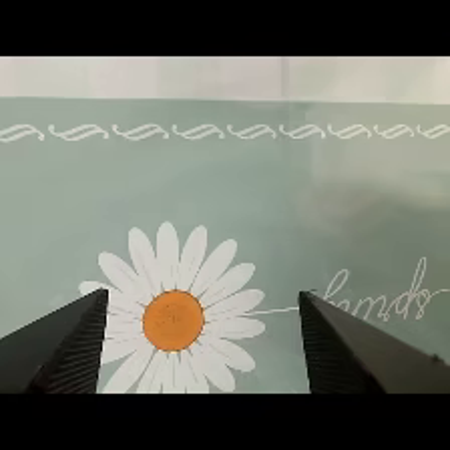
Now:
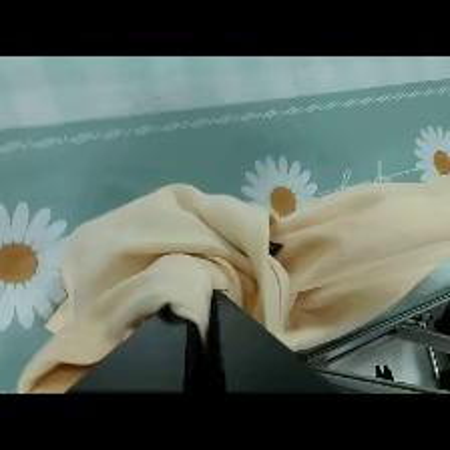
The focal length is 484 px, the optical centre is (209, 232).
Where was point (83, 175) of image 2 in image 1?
[290, 198]
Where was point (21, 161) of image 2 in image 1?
[209, 163]
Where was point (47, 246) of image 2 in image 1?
[221, 298]
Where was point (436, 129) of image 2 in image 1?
out of view
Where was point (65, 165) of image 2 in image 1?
[268, 178]
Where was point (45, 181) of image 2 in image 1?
[236, 200]
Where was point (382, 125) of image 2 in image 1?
out of view
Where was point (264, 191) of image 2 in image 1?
out of view
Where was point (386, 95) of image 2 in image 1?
out of view
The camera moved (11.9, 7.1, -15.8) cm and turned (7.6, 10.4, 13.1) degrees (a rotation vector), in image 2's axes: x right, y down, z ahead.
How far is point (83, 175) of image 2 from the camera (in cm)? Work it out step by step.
Same point in image 1: (290, 198)
Lens distortion: small
Corrected for the turn = (290, 198) rotated by (-7.6, -10.4, -13.1) degrees = (200, 255)
Shift in x = 200 - 83 = 117 px
Pixels from centre = 200 - 209 = -9 px
Depth = (focal length · move right - pixels from centre · move ahead) / shift = (484 · 11.9 - (-9) · (-15.8)) / 117 = (5759.6 - 142.2) / 117 = 5617.4 / 117 = 48.0 cm
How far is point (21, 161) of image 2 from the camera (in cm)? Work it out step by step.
Same point in image 1: (209, 163)
Lens distortion: small
Corrected for the turn = (209, 163) rotated by (-7.6, -10.4, -13.1) degrees = (113, 239)
Shift in x = 113 - 21 = 92 px
Pixels from centre = 113 - 209 = -96 px
Depth = (focal length · move right - pixels from centre · move ahead) / shift = (484 · 11.9 - (-96) · (-15.8)) / 92 = (5759.6 - 1516.8) / 92 = 4242.8 / 92 = 46.1 cm
